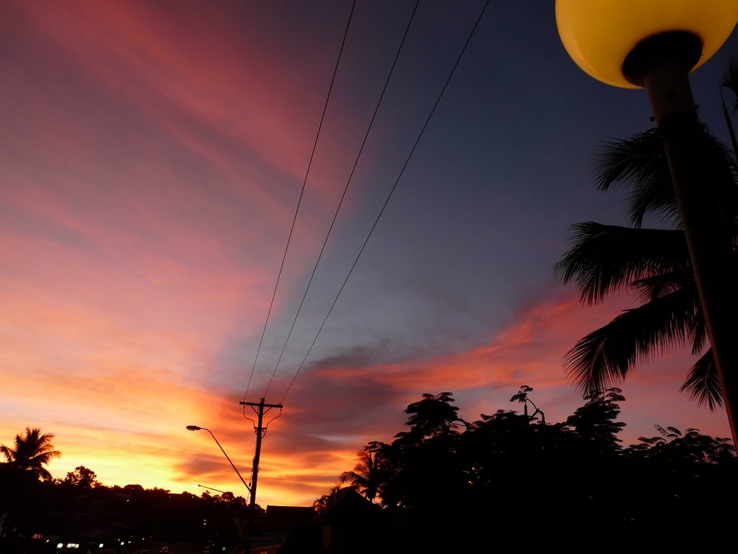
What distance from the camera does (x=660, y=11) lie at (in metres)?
2.16

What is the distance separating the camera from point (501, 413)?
21.9 metres

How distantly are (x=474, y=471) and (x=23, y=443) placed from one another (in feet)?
180

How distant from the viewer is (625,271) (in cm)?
979

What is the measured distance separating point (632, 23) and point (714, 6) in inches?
12.0

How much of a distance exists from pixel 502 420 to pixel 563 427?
2282mm

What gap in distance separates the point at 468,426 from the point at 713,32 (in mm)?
22722

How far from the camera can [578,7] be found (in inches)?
87.7

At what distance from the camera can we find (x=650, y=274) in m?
10.1

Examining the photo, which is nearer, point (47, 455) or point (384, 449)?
point (384, 449)

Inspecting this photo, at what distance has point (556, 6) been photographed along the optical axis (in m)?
2.33

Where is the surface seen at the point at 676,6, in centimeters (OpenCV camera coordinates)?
(125, -110, 213)

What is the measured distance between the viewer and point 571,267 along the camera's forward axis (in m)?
9.60

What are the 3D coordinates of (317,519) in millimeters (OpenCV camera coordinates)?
(-2675, 12722, 27494)

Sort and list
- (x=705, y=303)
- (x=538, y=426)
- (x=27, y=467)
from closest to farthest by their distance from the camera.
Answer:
(x=705, y=303)
(x=538, y=426)
(x=27, y=467)

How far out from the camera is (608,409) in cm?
2036

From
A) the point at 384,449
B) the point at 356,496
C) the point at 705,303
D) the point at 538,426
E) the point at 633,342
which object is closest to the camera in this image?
the point at 705,303

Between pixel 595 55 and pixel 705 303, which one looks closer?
pixel 705 303

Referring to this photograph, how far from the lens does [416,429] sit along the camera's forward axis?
122 ft

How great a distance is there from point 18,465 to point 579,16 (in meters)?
68.3

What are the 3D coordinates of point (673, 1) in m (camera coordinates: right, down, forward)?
(1.23, -1.11, 2.11)

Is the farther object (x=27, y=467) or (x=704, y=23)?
(x=27, y=467)

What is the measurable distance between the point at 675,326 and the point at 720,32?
317 inches
